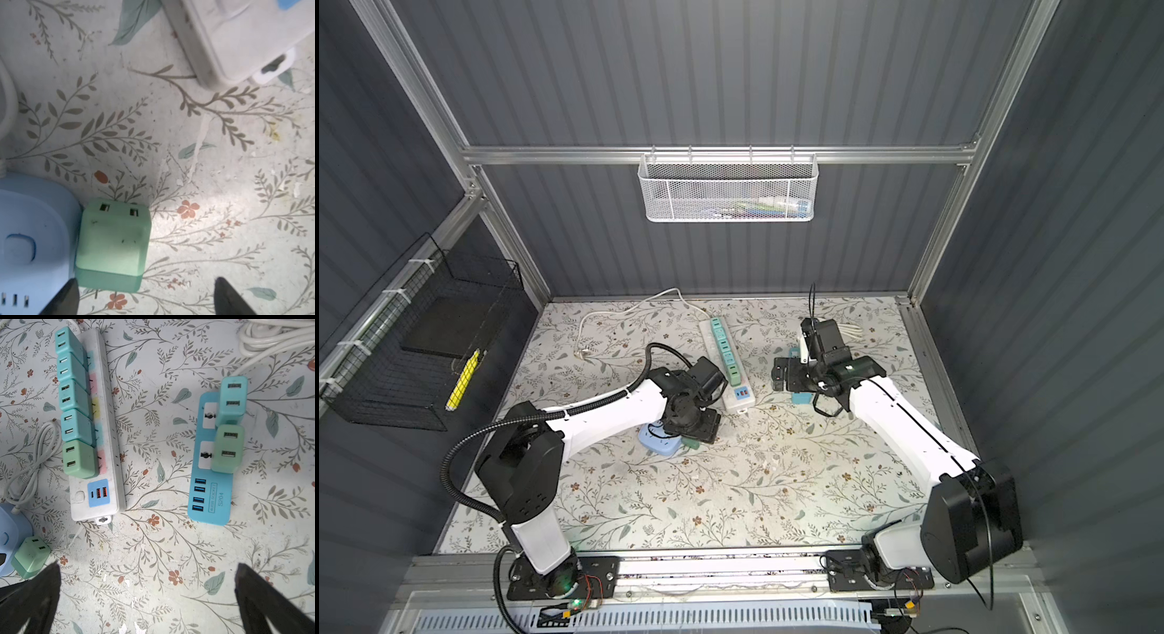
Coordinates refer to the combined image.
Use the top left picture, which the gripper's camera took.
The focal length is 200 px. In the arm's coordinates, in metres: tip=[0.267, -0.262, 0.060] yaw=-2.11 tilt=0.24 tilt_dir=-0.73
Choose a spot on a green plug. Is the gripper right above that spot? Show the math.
Green plug: at (114, 245)
Where the gripper would land: (142, 261)
Gap right in the picture ≈ -0.016 m
Gap up in the picture ≈ 0.009 m
Picture right, in the arm's axes = (cos(yaw), sin(yaw)) = (cos(-2.11), sin(-2.11)) = (-0.513, -0.858)
Picture up, in the arm's axes = (-sin(yaw), cos(yaw)) = (0.858, -0.513)
Move = gap right · picture right + gap up · picture up = -0.016 · (-0.513, -0.858) + 0.009 · (0.858, -0.513) = (0.016, 0.009) m
Target = tip + move = (0.267, -0.262) + (0.016, 0.009) = (0.283, -0.253) m
Length of the move = √(0.016² + 0.009²) = 0.018 m
Lined up (within 0.02 m)? 0.018 < 0.02, so yes
